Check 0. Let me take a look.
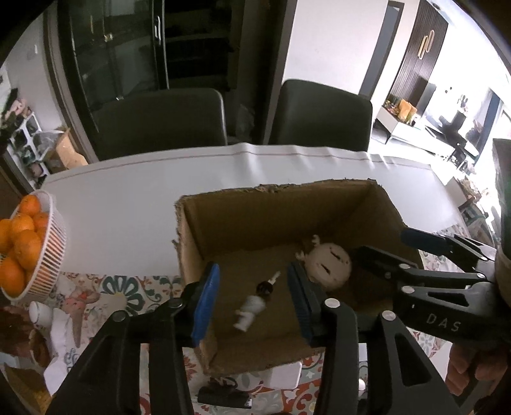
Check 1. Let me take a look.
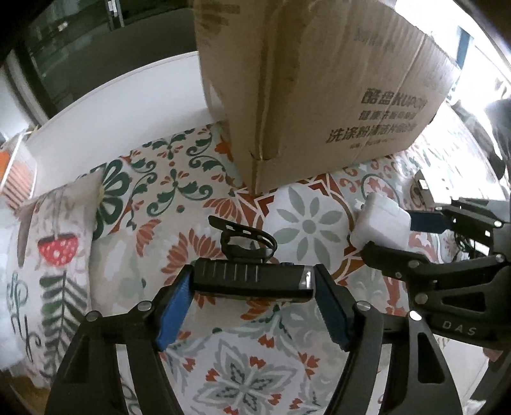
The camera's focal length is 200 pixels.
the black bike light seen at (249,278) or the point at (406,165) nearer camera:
the black bike light seen at (249,278)
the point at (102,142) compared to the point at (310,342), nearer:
the point at (310,342)
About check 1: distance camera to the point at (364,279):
13.6 cm
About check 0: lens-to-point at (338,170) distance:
43.8 cm
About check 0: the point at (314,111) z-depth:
56.4 cm
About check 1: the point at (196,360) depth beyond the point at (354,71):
4.0 cm
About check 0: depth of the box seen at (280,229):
26.1 cm
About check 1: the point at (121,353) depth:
10.1 cm
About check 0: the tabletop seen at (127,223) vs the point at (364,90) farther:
the point at (364,90)
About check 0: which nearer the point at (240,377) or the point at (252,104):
the point at (240,377)
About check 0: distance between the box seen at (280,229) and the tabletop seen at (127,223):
27.2 cm
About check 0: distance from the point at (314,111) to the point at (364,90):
274.7 cm
